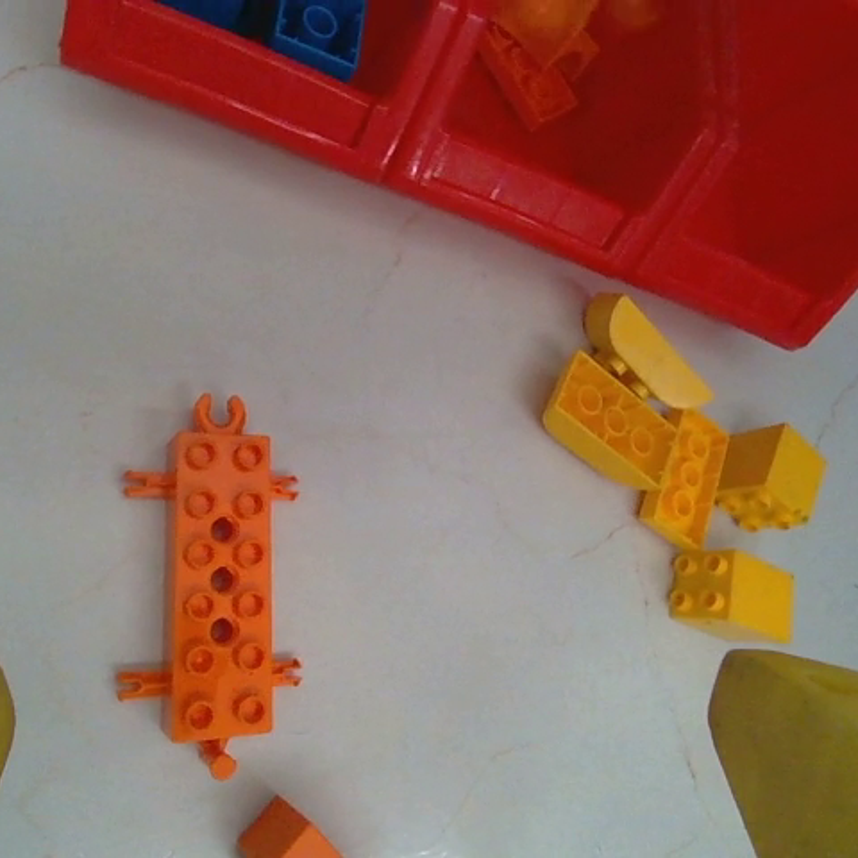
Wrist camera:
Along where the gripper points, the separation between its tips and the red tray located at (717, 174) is 0.239 meters.
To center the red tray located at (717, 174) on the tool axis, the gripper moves 0.151 meters to the right and 0.042 meters up.
